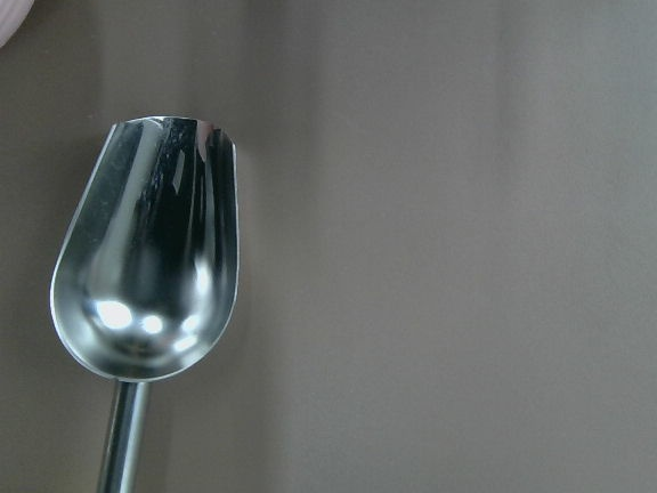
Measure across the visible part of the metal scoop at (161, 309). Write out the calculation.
Actual size ~ 9.6 cm
Opposite edges: (54, 273), (223, 330)
Size in pixels = sqrt((223 - 54)**2 + (330 - 273)**2) = 178 px
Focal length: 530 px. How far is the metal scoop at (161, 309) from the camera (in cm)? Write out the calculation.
Depth = focal length * actual size / size in pixels = 530 * 9.6 / 178 = 28.6 cm
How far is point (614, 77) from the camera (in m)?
0.326
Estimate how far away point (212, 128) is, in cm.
31.2
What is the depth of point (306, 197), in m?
0.324
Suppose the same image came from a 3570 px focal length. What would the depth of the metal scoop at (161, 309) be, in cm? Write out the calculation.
Depth = focal length * actual size / size in pixels = 3570 * 9.6 / 178 = 192.5 cm
